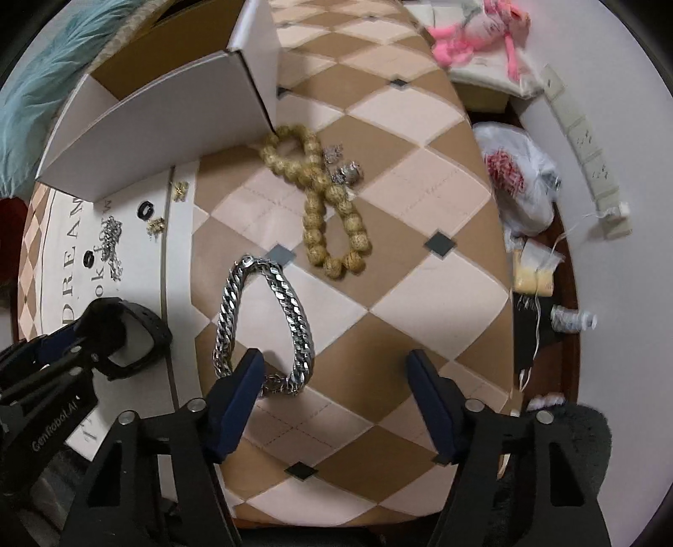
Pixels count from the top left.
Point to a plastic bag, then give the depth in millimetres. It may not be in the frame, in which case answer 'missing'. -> <517, 180>, 394 mm
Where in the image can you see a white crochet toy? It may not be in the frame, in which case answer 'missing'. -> missing
